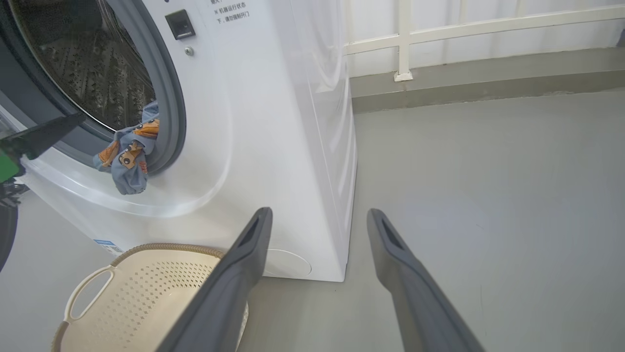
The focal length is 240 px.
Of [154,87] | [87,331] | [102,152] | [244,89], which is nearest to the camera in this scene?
[244,89]

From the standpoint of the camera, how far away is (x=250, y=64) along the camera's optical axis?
8.03 inches

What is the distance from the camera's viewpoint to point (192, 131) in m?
0.290

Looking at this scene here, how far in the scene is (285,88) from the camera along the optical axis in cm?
21.2

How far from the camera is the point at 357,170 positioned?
70.9 centimetres

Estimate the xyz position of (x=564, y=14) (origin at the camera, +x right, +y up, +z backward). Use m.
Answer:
(0.832, 0.526, -0.723)

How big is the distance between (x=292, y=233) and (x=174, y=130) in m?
0.213

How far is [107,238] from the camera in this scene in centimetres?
50.3

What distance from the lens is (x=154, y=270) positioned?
19.65 inches

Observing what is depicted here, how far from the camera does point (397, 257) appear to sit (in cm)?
7.5

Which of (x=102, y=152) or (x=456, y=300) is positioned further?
(x=456, y=300)

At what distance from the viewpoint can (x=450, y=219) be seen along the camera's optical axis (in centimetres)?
52.1

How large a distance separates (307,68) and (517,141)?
27.93 inches

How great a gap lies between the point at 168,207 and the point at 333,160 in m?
0.289

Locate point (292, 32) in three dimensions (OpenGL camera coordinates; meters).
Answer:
(-0.018, 0.125, -0.207)

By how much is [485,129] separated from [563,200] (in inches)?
11.90

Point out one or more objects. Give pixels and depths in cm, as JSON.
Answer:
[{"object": "blue label sticker", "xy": [105, 242], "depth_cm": 52.0}, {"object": "white railing", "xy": [401, 39], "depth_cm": 84.5}]

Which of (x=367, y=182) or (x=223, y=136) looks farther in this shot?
(x=367, y=182)
